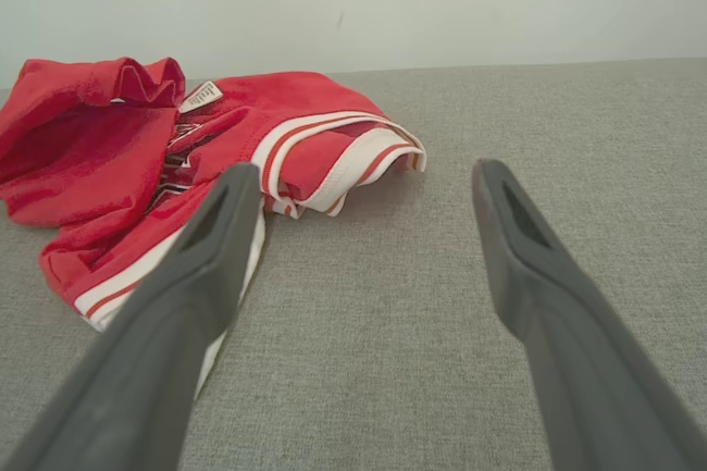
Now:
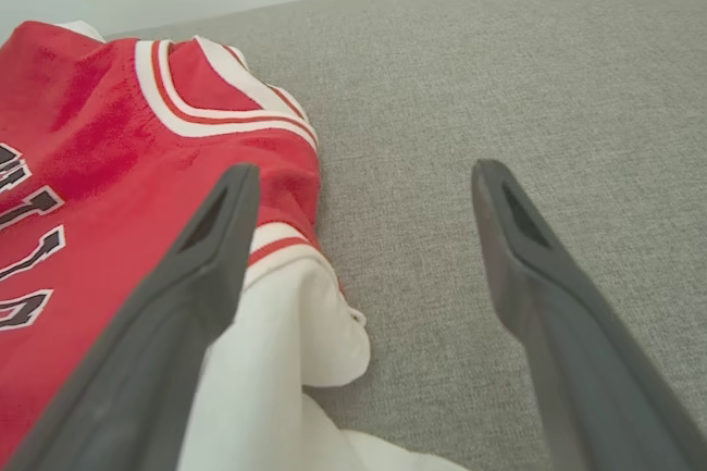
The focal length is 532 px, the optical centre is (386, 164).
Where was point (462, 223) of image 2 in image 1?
hidden
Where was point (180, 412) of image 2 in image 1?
on the gripper
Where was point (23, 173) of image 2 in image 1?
hidden
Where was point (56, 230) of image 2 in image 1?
hidden
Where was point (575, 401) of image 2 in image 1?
on the gripper
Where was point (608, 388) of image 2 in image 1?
on the gripper
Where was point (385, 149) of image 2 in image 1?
hidden
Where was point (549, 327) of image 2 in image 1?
on the gripper
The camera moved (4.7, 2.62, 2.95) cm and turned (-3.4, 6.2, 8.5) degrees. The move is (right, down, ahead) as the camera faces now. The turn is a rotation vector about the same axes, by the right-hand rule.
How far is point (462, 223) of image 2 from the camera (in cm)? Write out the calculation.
In image 1: hidden, so can't triangulate
Estimated depth ≈ 21.6 cm
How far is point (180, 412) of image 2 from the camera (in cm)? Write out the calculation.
In image 1: it moves with the camera, so can't triangulate
Estimated depth ≈ 7.2 cm
